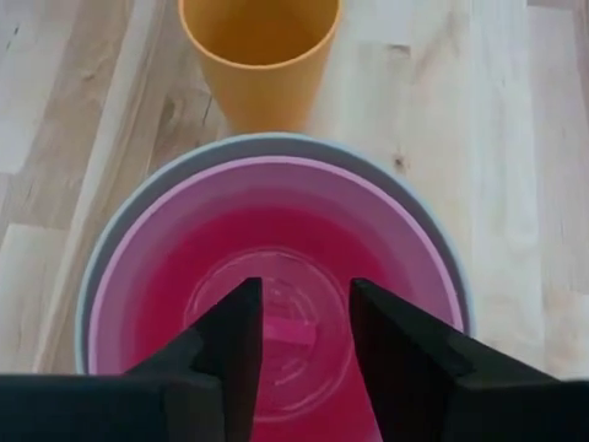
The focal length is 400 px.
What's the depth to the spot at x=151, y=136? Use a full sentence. From the lens, the spot at x=151, y=136 is about 28.0 centimeters away.
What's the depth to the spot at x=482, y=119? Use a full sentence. From the lens, the spot at x=482, y=119 is about 29.2 centimeters away.
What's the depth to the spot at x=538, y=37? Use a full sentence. From the lens, the spot at x=538, y=37 is about 31.5 centimeters away.
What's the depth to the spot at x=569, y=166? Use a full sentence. From the lens, the spot at x=569, y=166 is about 28.4 centimeters away.
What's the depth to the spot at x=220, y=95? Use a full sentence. From the lens, the spot at x=220, y=95 is about 21.9 centimeters away.
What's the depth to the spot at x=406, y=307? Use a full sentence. From the lens, the spot at x=406, y=307 is about 8.7 centimeters away.
